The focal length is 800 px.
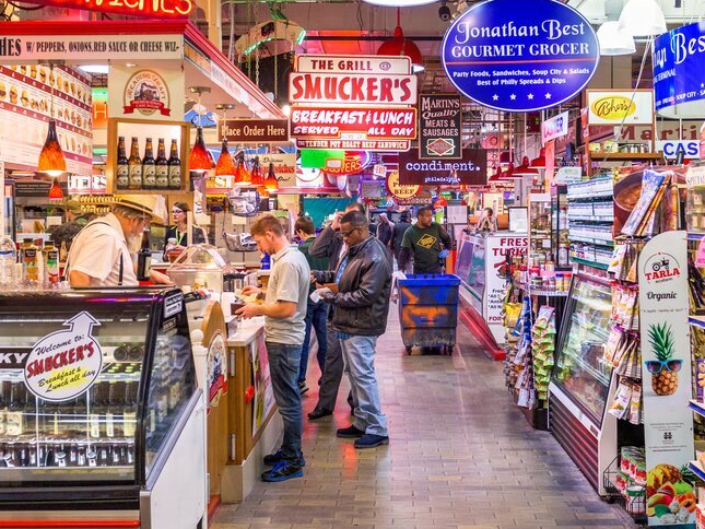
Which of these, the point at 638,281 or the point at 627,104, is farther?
the point at 627,104

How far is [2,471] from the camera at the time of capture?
12.3 ft

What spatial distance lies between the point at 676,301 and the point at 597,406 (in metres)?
1.04

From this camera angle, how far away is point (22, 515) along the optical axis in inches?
144

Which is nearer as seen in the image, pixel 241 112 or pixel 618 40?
pixel 618 40

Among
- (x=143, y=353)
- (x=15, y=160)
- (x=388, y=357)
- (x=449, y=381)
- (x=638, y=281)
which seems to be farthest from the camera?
(x=388, y=357)

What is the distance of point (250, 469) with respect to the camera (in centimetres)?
599

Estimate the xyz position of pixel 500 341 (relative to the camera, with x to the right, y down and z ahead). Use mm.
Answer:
(2117, 1094, 11523)

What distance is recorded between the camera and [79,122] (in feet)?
32.9

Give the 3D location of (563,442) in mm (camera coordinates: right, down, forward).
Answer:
(1751, 1465, 6698)

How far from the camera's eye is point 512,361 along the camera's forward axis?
27.9 feet

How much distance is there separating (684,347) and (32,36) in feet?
15.2

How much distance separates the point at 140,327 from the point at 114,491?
75cm

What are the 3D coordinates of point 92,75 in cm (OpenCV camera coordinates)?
(-362, -264, 1122)

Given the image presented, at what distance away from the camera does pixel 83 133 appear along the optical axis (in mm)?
10102

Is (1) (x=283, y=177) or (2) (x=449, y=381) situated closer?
(2) (x=449, y=381)

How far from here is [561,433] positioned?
677cm

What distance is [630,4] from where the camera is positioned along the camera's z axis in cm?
792

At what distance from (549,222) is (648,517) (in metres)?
4.28

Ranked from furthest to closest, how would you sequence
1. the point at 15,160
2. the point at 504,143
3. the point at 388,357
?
1. the point at 504,143
2. the point at 388,357
3. the point at 15,160

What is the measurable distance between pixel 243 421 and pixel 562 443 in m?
2.73

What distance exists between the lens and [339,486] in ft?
19.8

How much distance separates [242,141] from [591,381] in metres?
5.73
